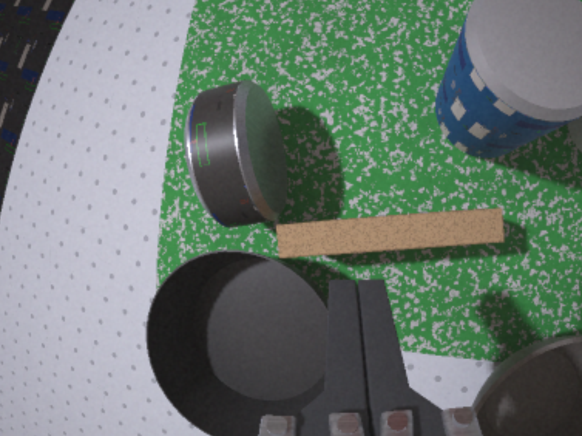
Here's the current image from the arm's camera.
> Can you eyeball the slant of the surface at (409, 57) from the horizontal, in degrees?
0
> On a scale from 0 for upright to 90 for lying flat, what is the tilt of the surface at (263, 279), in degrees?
90
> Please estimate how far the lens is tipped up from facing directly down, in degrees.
14
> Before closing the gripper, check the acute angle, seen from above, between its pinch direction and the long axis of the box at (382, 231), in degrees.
4
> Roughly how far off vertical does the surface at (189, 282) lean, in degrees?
11
